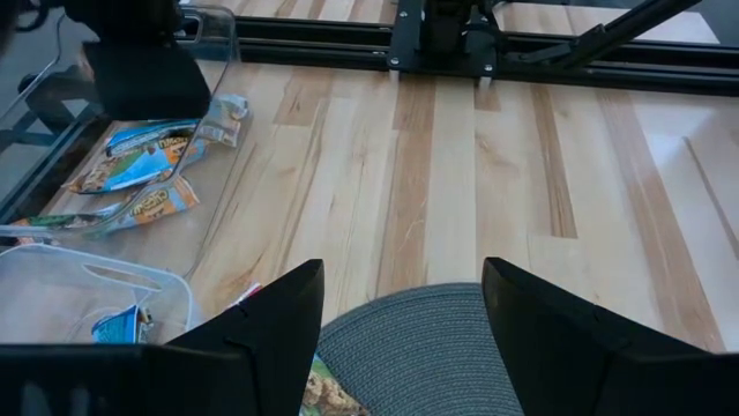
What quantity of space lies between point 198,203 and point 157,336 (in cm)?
12.3

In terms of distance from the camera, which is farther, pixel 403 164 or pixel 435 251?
pixel 403 164

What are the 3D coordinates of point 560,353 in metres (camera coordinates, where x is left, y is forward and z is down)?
(-0.035, 0.070, 0.027)

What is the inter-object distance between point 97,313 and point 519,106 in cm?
44.4

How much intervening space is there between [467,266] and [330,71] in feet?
0.965

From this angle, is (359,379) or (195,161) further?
(195,161)

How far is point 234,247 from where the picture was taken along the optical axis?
12.71 inches

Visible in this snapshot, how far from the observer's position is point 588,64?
419 millimetres

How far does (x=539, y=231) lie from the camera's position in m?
0.324

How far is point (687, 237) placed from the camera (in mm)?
318

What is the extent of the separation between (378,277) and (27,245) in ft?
0.774

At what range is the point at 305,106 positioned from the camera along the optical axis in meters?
0.423

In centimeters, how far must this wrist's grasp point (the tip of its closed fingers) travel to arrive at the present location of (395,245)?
21.1

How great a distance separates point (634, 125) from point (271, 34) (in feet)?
1.458

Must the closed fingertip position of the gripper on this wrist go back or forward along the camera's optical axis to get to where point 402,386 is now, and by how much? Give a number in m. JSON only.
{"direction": "forward", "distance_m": 0.148}

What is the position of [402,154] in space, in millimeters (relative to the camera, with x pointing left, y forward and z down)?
(-31, 379, -58)

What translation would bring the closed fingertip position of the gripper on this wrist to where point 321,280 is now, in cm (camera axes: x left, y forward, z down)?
(2.4, -0.8, 0.0)

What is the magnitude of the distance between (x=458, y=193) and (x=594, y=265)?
0.415 ft

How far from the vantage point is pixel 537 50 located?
45.3 cm

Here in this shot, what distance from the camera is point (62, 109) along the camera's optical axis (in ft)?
1.327

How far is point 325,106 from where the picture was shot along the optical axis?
0.422 meters

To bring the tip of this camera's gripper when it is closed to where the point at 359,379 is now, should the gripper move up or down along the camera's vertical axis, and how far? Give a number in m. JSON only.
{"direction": "down", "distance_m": 0.098}

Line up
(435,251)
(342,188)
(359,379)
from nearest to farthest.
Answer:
(359,379) < (435,251) < (342,188)

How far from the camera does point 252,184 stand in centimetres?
36.3

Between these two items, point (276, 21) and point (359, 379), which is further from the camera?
point (276, 21)

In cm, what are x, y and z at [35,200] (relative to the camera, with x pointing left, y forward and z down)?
(31.9, 35.0, -1.0)

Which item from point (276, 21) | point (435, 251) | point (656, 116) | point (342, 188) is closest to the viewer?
point (435, 251)
